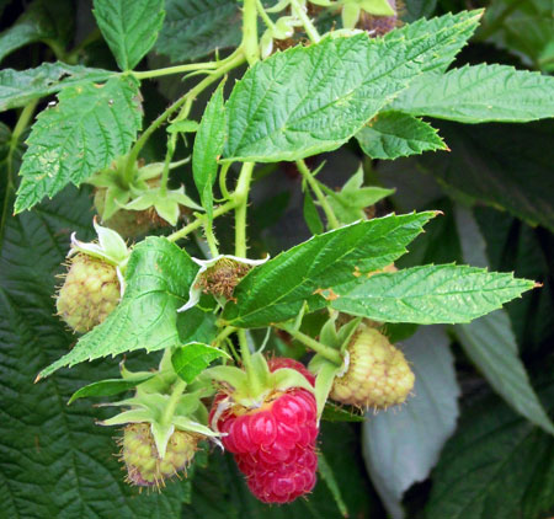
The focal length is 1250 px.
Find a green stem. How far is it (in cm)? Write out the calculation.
Pixel: (180, 102)
Edges: (127, 160), (241, 52)
Span in pixels = sqrt((241 - 127)**2 + (160 - 52)**2) = 157 px
True span ~ 2.9 cm
Distance = focal length * true span / span in pixels = 1250 * 2.9 / 157 = 23.1 cm
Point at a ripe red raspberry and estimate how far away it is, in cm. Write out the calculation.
Pixel: (273, 439)
Edges: (268, 362), (281, 502)
Span in pixels = sqrt((281 - 268)**2 + (502 - 362)**2) = 141 px
True span ~ 2.4 cm
Distance = focal length * true span / span in pixels = 1250 * 2.4 / 141 = 21.3 cm
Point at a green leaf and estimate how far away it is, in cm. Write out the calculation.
Pixel: (333, 87)
Edges: (227, 142), (478, 16)
Span in pixels = sqrt((478 - 227)**2 + (142 - 16)**2) = 281 px
True span ~ 4.6 cm
Distance = focal length * true span / span in pixels = 1250 * 4.6 / 281 = 20.5 cm
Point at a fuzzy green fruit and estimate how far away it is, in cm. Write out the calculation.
Pixel: (373, 373)
Edges: (372, 407), (376, 330)
Span in pixels = sqrt((376 - 372)**2 + (407 - 330)**2) = 77 px
True span ~ 1.4 cm
Distance = focal length * true span / span in pixels = 1250 * 1.4 / 77 = 22.7 cm
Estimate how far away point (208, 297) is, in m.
0.202
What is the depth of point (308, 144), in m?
0.204
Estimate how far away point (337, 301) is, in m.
0.213
